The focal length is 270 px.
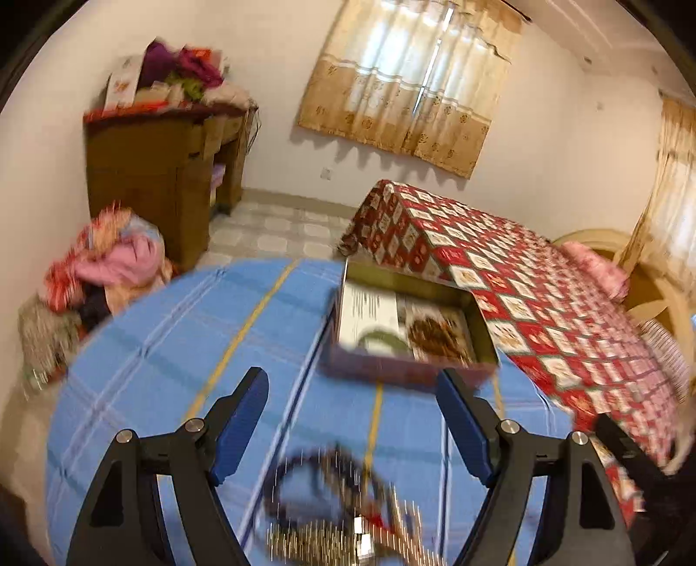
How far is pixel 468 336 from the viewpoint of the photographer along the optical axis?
1.163 ft

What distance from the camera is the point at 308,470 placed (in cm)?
18.2

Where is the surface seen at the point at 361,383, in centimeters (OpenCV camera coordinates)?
(1.1, 8.6, 26.7)

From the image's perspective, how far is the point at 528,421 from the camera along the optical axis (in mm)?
255

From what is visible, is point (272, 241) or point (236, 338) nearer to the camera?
point (236, 338)

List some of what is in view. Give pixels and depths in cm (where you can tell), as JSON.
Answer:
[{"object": "green jade bracelet", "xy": [383, 338]}, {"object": "blue checked table", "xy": [174, 340], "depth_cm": 22.6}, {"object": "open metal tin", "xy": [487, 335], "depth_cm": 31.0}, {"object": "red patterned cover", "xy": [544, 279], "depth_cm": 80.8}, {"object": "brown bead string", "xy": [435, 335]}]

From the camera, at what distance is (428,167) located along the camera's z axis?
77.49 inches

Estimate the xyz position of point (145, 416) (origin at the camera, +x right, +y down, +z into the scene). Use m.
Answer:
(-0.172, 0.097, 0.159)

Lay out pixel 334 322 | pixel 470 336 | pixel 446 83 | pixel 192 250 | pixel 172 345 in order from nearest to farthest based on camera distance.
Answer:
pixel 172 345 < pixel 334 322 < pixel 470 336 < pixel 192 250 < pixel 446 83

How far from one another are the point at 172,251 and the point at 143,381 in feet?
3.35

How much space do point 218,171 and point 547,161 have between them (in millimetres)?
2846

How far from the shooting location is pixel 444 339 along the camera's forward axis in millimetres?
346

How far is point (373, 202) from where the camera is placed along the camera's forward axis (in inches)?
49.97

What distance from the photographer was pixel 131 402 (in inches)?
6.30

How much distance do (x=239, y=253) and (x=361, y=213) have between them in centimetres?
70.6

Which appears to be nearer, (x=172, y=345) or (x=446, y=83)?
(x=172, y=345)

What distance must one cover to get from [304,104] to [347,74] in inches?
15.26

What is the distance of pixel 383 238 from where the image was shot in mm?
1077
